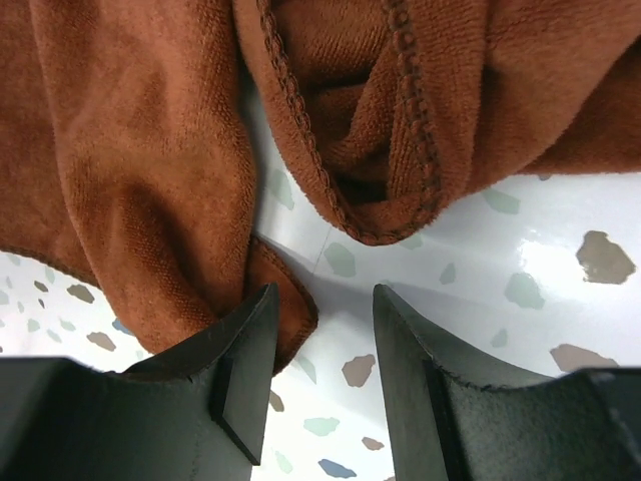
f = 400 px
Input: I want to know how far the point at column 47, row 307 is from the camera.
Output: The point at column 47, row 307 sits about 23.2 cm away.
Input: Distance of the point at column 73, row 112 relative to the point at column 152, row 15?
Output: I'd say 5.4 cm.
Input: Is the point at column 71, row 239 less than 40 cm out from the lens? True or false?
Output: True.
